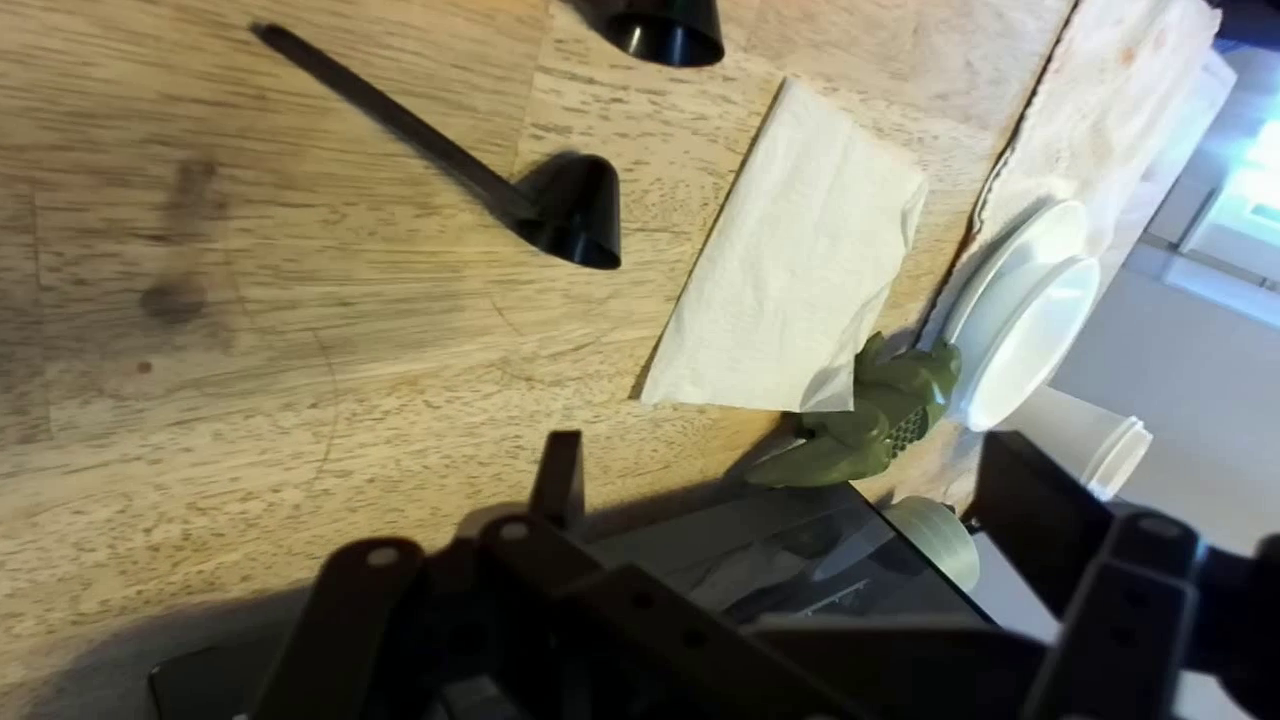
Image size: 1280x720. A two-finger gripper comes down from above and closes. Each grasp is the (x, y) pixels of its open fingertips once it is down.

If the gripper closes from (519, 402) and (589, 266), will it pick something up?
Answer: No

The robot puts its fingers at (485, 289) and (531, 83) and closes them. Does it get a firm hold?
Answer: Yes

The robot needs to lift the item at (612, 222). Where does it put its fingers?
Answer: [[481, 238], [516, 123]]

